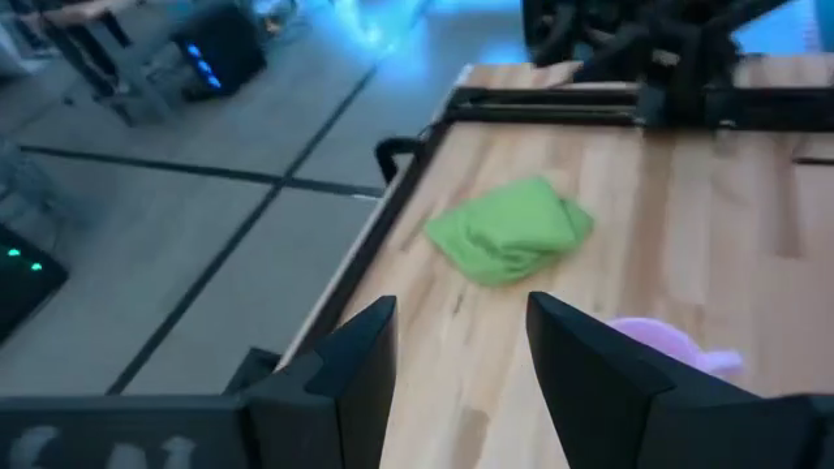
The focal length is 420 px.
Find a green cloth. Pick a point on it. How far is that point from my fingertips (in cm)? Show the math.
Where the fingertips would meet: at (460, 312), depth ≈ 11.0 cm
Green cloth: at (519, 227), depth ≈ 50.8 cm
Ahead = object depth − fingertip depth = 50.8 − 11.0 = 39.8 cm
Right of the fingertips ≈ 10.8 cm
Down from the fingertips ≈ -3.3 cm
Total distance = √(ahead² + right² + down²) = √(39.8² + 10.8² + (-3.3)²) = 41.4 cm
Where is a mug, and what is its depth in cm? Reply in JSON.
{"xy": [649, 331], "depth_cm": 35.5}
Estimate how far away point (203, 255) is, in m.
2.06
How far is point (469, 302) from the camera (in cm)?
51.9
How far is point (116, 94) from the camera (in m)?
3.19
